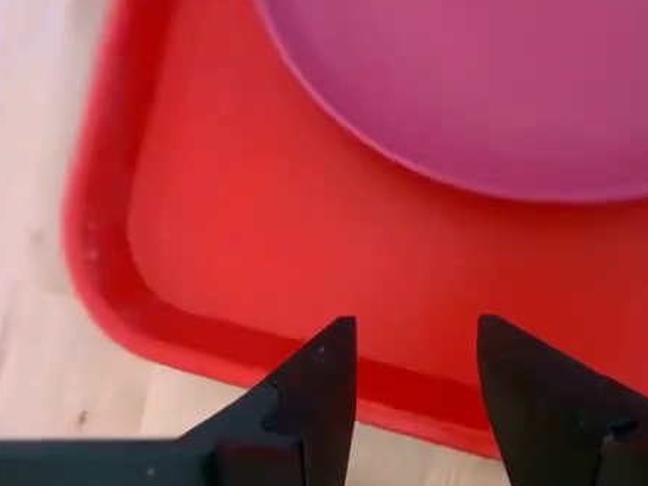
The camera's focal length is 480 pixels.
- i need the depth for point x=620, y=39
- Roughly 0.179 metres.
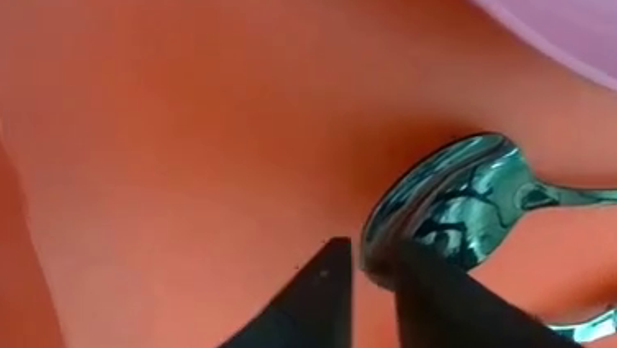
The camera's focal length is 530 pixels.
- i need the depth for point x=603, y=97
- Roughly 0.154 metres.
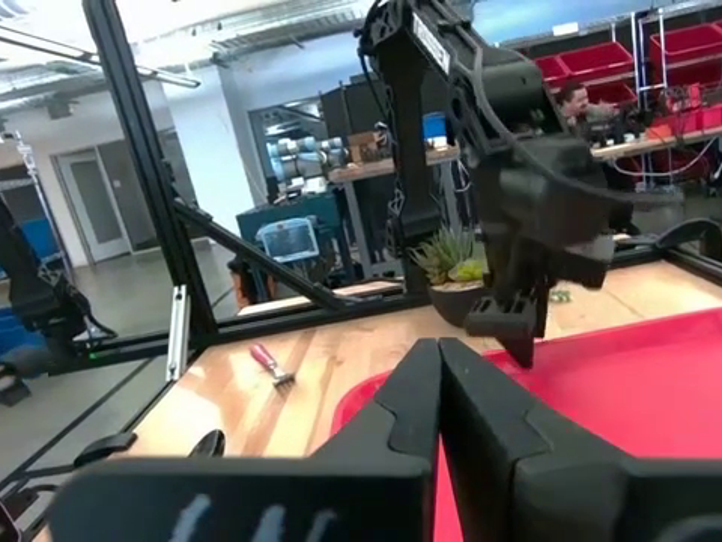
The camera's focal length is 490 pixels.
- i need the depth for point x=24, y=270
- Roughly 0.743 metres.
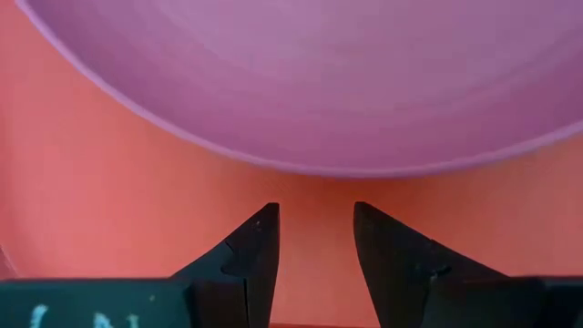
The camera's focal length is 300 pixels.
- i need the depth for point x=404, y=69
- Roughly 0.109 metres.
